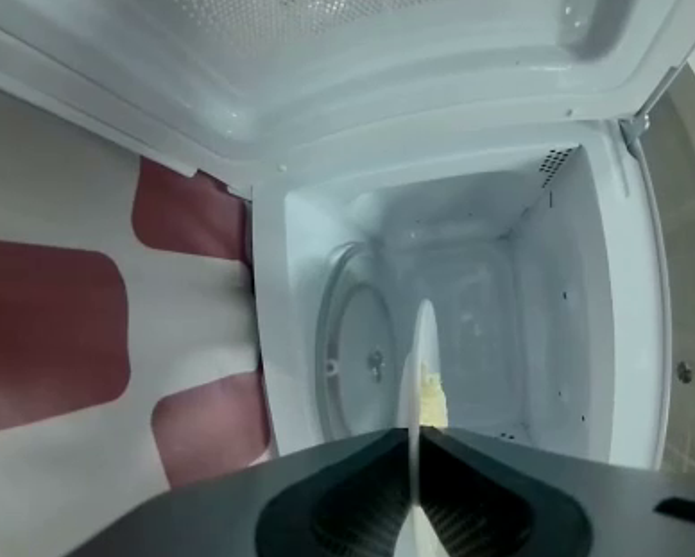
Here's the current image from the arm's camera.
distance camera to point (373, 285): 285 mm
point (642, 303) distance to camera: 85 mm
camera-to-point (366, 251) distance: 274 mm
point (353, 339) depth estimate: 222 mm
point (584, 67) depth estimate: 65 mm
